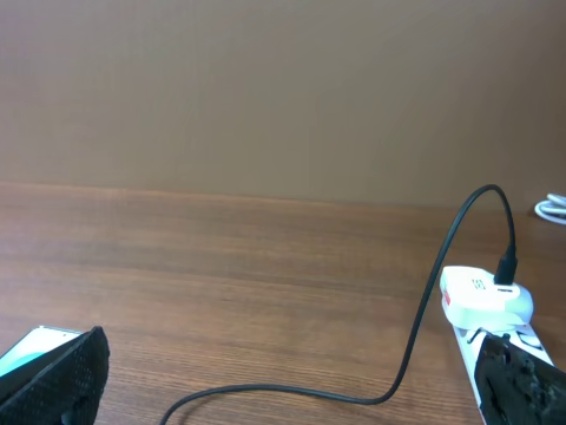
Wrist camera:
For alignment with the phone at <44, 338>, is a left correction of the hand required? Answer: Yes.
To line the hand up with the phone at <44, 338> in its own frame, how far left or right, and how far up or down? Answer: Left 22.3 cm, down 17.1 cm.
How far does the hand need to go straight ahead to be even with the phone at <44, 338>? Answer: Around 18.7 cm.
